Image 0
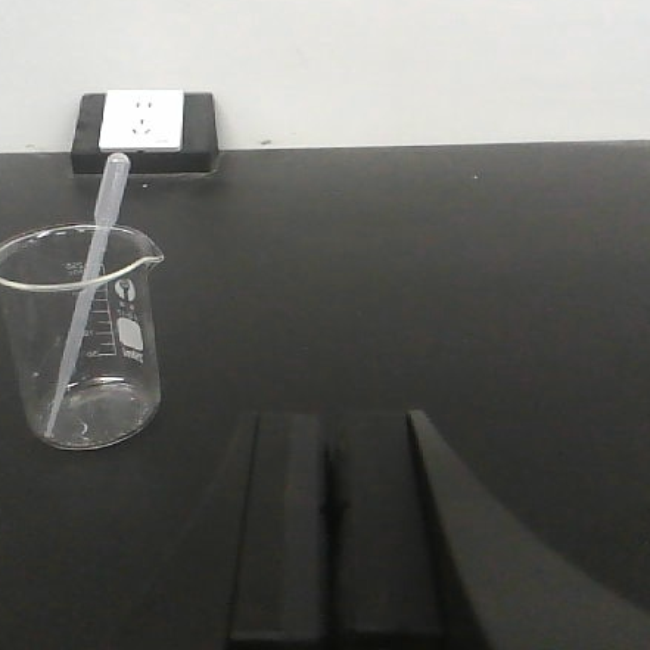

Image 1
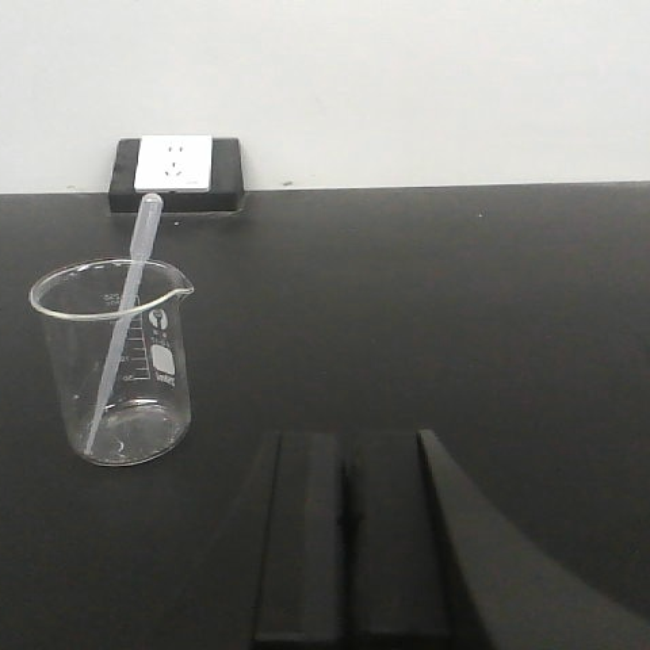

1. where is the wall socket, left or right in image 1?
left
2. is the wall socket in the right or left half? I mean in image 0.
left
